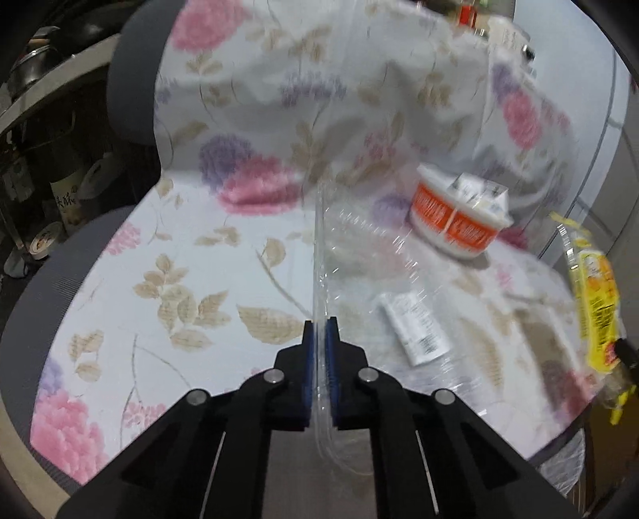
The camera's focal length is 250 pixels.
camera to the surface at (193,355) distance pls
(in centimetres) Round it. 15 centimetres
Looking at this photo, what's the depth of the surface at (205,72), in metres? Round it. 0.20 metres
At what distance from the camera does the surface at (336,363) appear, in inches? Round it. 3 inches
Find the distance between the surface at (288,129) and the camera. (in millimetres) 257 millimetres
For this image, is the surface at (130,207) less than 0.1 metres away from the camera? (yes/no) no
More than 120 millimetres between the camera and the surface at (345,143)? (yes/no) yes
